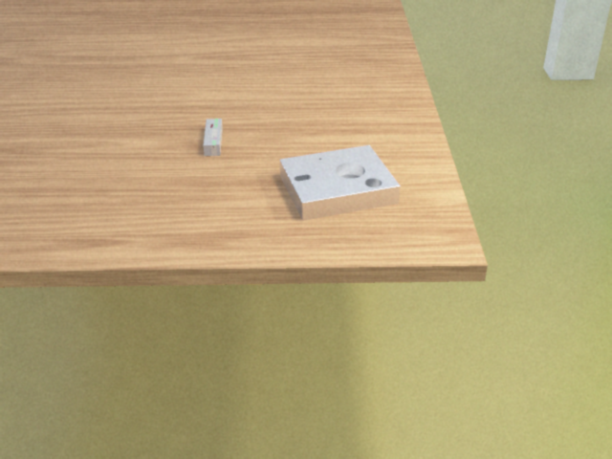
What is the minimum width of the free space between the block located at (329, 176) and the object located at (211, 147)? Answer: 11.6 centimeters
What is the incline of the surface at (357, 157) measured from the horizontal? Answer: 0°
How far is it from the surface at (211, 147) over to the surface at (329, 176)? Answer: 21.6 centimeters
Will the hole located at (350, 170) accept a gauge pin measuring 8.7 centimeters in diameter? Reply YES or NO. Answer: NO
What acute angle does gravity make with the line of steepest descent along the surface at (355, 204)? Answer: 0°
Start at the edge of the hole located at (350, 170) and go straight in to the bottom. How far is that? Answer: 2.0 centimeters
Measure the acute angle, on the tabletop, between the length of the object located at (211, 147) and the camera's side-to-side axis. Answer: 87°
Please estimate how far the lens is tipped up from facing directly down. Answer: 54°
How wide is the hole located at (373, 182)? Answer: 2.5 centimeters
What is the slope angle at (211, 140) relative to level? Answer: 1°
